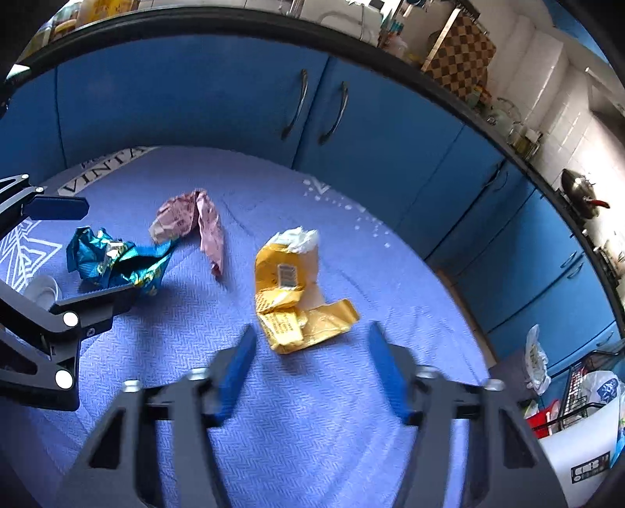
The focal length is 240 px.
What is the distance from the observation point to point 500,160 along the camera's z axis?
56.7 centimetres

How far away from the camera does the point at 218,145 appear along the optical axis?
0.288m

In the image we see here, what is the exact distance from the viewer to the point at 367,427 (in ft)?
0.386

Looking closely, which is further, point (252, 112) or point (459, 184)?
point (459, 184)

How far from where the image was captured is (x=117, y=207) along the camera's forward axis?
0.505 ft

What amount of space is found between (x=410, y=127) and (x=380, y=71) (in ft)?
0.465

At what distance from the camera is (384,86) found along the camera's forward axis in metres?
0.292

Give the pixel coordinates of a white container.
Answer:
[586, 430]

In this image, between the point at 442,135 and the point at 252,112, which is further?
the point at 442,135

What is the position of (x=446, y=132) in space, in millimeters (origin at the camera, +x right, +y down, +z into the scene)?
(297, -293, 412)

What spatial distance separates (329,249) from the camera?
0.198 meters

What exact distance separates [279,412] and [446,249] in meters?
1.098

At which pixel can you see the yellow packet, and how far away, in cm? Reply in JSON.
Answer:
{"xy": [293, 289], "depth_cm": 14.4}

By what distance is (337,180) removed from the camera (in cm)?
43.4

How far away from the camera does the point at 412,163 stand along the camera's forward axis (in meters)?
0.466

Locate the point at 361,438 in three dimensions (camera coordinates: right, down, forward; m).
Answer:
(0.029, 0.102, 0.113)

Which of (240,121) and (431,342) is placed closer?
(431,342)

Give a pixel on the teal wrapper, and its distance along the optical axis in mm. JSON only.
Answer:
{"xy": [113, 262], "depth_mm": 102}

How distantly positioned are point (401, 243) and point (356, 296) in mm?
95

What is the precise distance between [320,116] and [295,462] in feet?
1.286

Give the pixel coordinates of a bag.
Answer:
(535, 364)
